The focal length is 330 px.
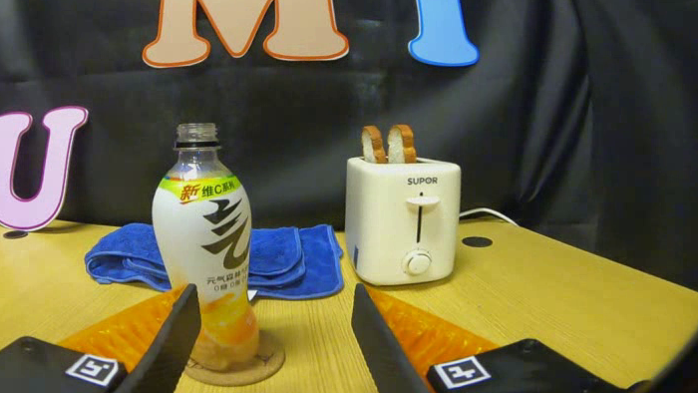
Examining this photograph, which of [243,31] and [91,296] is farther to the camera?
[243,31]

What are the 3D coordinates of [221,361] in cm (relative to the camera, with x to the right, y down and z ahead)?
(-9.0, 15.4, 20.8)

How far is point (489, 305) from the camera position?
33.8 cm

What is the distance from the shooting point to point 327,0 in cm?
48.8

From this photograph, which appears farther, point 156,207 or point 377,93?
point 377,93

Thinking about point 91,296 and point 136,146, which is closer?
point 91,296

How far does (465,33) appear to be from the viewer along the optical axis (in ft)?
1.834

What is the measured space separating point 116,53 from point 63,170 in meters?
0.288

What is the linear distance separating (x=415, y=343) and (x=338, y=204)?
51.4 centimetres

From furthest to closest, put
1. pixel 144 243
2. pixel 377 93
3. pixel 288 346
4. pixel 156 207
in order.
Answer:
pixel 377 93
pixel 144 243
pixel 288 346
pixel 156 207

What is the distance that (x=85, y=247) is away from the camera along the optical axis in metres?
0.406

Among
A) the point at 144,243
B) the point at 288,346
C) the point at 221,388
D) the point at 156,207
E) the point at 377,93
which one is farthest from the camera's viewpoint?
the point at 377,93

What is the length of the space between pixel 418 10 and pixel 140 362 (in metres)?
0.694

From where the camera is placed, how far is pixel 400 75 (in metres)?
0.563

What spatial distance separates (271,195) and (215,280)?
42.4 cm

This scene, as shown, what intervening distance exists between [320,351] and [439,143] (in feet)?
1.598

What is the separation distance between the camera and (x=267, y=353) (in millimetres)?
252

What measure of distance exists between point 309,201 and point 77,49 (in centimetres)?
59.9

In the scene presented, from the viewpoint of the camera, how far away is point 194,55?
0.466 meters

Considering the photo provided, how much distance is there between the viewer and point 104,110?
45.0 centimetres

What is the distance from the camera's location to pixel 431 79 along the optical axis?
577 millimetres

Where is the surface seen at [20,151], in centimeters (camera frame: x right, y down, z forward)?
(-68.5, -7.8, 39.6)

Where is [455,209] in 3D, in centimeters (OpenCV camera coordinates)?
(13.0, 2.1, 37.5)
